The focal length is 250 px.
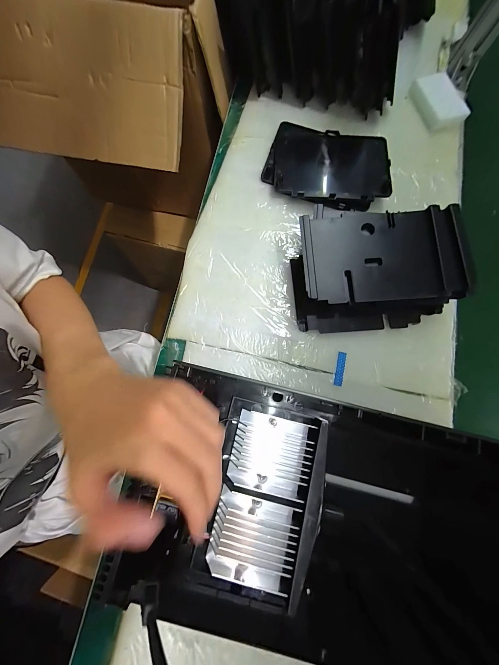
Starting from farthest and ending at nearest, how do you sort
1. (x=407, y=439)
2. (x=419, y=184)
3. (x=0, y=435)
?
(x=419, y=184), (x=407, y=439), (x=0, y=435)

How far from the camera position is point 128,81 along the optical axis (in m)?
0.372

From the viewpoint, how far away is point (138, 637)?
0.972ft

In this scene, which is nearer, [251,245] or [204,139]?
[251,245]

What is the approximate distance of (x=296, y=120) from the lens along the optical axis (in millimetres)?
447

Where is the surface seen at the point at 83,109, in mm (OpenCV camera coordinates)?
(-260, -350, 391)

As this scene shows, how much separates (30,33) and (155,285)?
31.00 inches

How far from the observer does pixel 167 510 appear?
237 millimetres

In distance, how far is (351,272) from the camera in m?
0.337

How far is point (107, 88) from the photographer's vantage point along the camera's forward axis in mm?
382

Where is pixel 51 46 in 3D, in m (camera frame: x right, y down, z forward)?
(-0.292, -0.421, 0.368)

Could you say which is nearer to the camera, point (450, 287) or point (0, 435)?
point (0, 435)

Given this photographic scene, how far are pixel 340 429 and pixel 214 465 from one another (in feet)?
0.769

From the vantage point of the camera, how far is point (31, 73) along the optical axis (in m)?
0.385

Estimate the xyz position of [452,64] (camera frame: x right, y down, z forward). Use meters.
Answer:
(0.386, -0.508, 0.474)

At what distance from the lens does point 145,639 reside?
0.295 m

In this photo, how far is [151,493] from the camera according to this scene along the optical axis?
0.244m

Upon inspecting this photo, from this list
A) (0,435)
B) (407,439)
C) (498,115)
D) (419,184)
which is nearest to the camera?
(0,435)

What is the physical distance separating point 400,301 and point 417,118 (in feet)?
1.319

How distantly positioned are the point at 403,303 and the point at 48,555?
959mm

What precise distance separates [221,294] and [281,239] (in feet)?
0.432

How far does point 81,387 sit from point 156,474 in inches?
3.49
